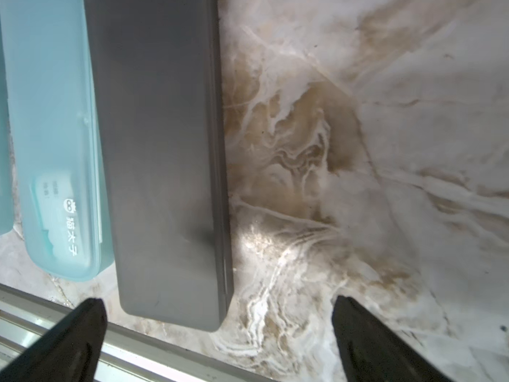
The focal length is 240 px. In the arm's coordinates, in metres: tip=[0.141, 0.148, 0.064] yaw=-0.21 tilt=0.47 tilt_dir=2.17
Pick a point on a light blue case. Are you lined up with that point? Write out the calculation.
Light blue case: at (54, 128)
Where the gripper would land: (254, 249)
Gap right in the image ≈ -0.132 m
Gap up in the image ≈ 0.067 m
Image right, in the arm's axes = (cos(yaw), sin(yaw)) = (cos(-0.21), sin(-0.21)) = (0.978, -0.208)
Image up, in the arm's axes = (-sin(yaw), cos(yaw)) = (0.208, 0.978)
Move = gap right × image right + gap up × image up = -0.132 × (0.978, -0.208) + 0.067 × (0.208, 0.978) = (-0.115, 0.093) m
Goal = tip + move = (0.141, 0.148) + (-0.115, 0.093) = (0.026, 0.241) m
Distance to move = √((-0.115)² + 0.093²) = 0.148 m
Lined up (within 0.02 m)? 0.148 ≥ 0.02, so no
